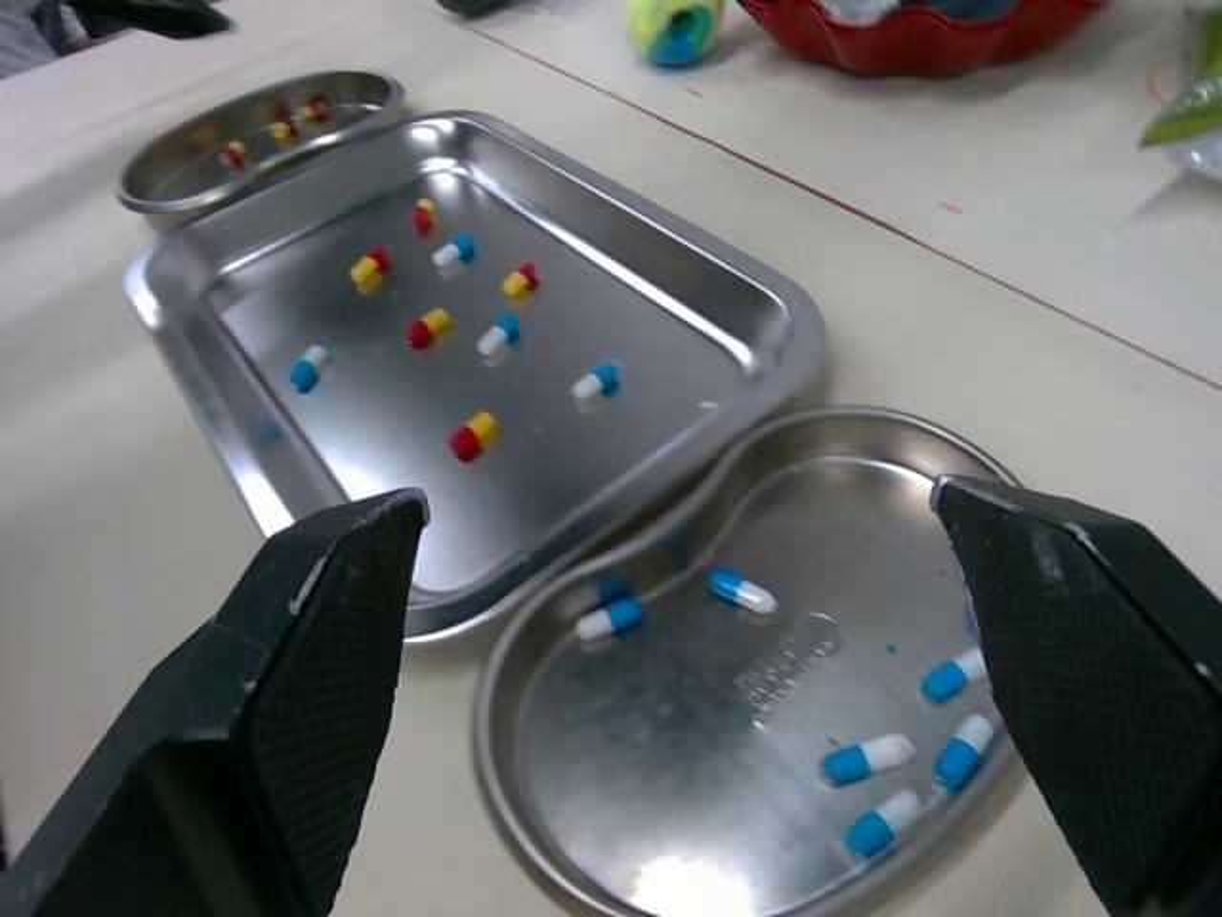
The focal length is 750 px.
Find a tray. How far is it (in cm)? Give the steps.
Location: (652, 755)
Opposite edges: (489, 662), (940, 662)
Apparent size = 940 - 489 = 451 px
Actual size ≈ 12.6 cm
Distance from the camera = focal length · actual size / apparent size = 750 · 12.6 / 451 = 21.0 cm
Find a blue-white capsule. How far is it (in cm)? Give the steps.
Location: (961, 759)
Opposite edges: (944, 784), (988, 721)
Apparent size = √((988 - 944)² + (784 - 721)²) = 77 px
Actual size ≈ 2.0 cm
Distance from the camera = focal length · actual size / apparent size = 750 · 2.0 / 77 = 19.5 cm
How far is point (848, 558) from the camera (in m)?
0.23
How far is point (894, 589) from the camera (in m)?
0.23
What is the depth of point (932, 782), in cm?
18.8
